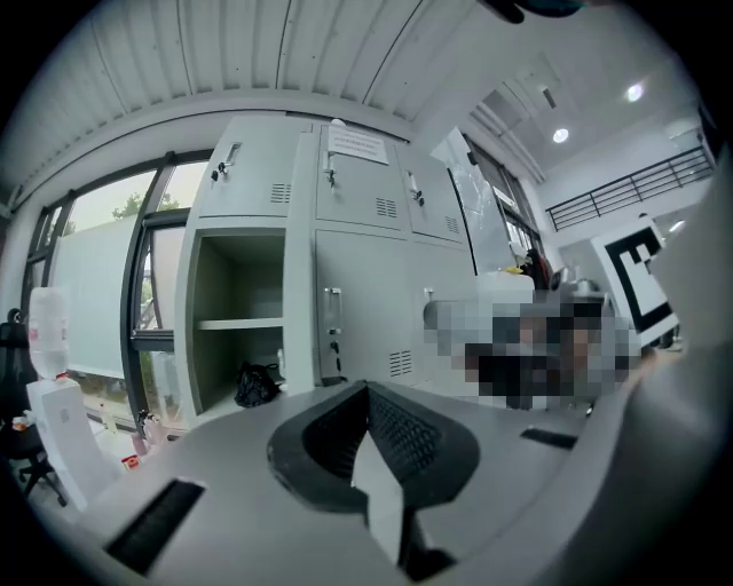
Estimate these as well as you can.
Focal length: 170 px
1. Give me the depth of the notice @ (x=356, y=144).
The notice @ (x=356, y=144) sits about 0.497 meters away.
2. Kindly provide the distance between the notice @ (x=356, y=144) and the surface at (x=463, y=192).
My estimate is 0.575 meters.
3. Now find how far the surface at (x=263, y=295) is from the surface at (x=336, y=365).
Roughly 0.428 meters.
